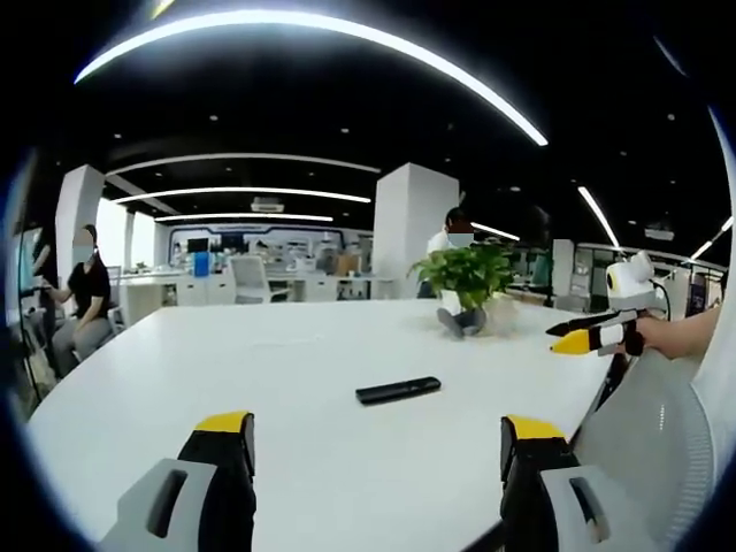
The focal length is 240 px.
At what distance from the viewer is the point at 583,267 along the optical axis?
13.007ft

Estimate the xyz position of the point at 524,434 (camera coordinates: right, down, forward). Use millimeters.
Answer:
(63, 60, 80)

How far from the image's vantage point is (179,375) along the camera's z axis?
33.5cm

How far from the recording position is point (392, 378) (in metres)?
0.450

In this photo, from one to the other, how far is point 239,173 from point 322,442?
422.5 centimetres

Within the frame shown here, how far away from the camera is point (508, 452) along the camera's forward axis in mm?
77

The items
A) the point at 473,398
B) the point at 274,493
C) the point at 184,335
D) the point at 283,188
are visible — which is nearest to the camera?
the point at 274,493

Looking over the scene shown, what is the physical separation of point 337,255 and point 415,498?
10.802 ft

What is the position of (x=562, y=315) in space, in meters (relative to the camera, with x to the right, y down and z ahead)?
(1.059, 0.111, 1.120)

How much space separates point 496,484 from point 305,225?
5360 mm

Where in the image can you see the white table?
(173,368)

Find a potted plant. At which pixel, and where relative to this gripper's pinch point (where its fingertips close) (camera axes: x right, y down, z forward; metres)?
(466,276), offset (0.289, -0.117, 0.650)

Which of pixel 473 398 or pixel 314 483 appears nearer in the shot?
pixel 314 483

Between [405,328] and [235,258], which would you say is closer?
[405,328]

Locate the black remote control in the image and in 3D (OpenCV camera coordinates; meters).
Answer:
(398, 391), at (0.030, 0.156, 0.379)

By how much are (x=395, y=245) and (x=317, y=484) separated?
3238mm

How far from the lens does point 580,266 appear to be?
13.268 ft

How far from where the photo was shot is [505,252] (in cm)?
79.4

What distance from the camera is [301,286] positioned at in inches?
107.99

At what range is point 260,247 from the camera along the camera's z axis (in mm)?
4412
